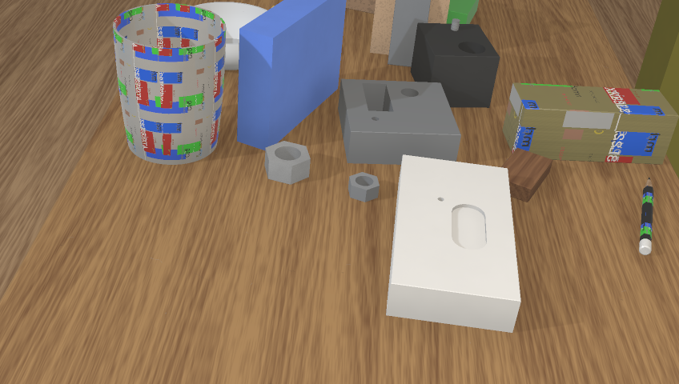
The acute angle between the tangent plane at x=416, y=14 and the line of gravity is 17 deg.
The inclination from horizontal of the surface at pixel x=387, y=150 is 90 deg.
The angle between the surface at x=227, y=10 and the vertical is 6 deg.
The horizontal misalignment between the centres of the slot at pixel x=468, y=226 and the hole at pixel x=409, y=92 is 22 cm.
